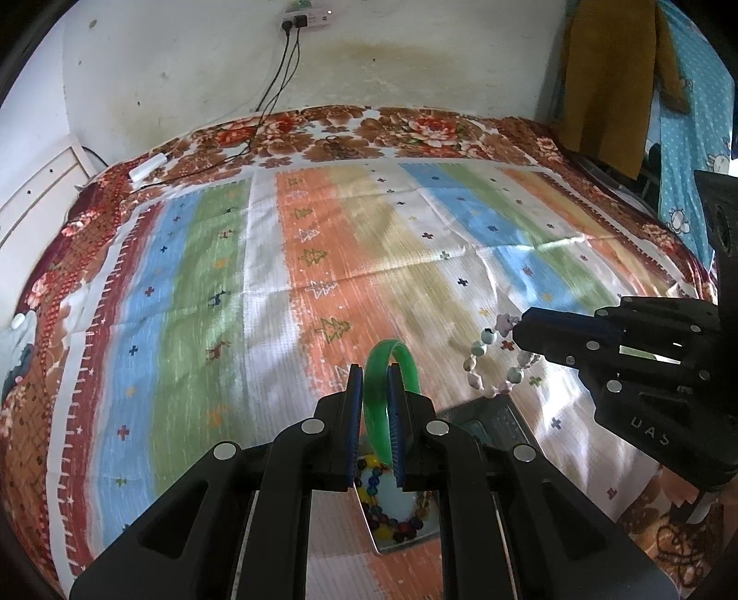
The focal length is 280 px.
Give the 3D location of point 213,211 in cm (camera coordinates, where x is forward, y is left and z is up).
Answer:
(48.7, 32.5, 18.9)

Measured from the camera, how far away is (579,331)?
0.110 m

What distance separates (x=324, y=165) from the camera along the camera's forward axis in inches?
25.37

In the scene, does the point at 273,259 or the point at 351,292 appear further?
the point at 273,259

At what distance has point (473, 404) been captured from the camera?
0.203m

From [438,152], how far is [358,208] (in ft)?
1.529

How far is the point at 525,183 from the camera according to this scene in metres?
0.714

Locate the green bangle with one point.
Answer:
(376, 392)

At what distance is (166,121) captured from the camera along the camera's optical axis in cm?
63.7

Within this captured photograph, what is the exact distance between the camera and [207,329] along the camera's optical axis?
304 mm

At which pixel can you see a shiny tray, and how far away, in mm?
(401, 540), 171 mm

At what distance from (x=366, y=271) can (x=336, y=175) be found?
333 millimetres

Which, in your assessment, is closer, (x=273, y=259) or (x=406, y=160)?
(x=273, y=259)

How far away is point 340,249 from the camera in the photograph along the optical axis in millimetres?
420

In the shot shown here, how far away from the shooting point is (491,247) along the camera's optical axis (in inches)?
17.41

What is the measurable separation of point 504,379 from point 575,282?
275 millimetres

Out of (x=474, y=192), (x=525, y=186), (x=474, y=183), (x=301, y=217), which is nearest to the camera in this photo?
(x=301, y=217)

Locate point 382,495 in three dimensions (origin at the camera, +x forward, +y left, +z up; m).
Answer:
(0.202, -0.007, -0.162)

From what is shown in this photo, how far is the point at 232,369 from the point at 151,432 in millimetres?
122
